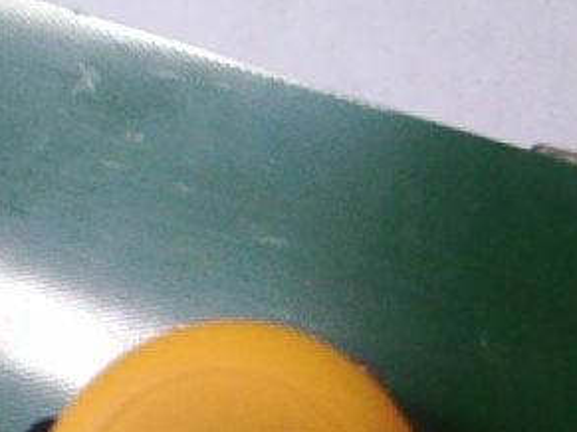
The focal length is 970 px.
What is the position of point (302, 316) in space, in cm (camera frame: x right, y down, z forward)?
(0.3, 1.9, 18.1)

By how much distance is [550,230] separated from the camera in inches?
7.18

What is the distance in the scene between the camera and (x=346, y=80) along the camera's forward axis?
266 millimetres

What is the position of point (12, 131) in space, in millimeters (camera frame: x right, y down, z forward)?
(-55, -17, 191)

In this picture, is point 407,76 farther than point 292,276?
Yes

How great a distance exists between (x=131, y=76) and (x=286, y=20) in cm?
8.8

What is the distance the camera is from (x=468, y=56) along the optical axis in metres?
0.266

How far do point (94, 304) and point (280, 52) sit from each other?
11.1cm

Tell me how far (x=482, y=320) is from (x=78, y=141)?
0.084m

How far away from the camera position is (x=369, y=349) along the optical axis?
7.07 inches

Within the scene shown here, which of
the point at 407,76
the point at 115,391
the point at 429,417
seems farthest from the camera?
the point at 407,76

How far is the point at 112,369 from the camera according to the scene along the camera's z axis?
0.314 feet

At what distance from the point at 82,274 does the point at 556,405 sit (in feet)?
0.293

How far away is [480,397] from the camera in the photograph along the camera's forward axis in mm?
177

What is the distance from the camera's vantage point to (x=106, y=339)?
18.2 centimetres

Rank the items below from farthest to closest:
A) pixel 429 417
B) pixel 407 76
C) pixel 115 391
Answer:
1. pixel 407 76
2. pixel 429 417
3. pixel 115 391

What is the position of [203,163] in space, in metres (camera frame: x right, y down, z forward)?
(-0.016, -0.010, 0.188)

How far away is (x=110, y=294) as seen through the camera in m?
0.183

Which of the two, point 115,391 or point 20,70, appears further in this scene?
point 20,70

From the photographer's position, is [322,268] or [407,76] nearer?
[322,268]

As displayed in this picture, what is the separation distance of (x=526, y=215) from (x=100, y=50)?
0.289 feet

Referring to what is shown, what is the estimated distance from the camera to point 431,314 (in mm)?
180

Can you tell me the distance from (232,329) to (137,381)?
0.44 inches
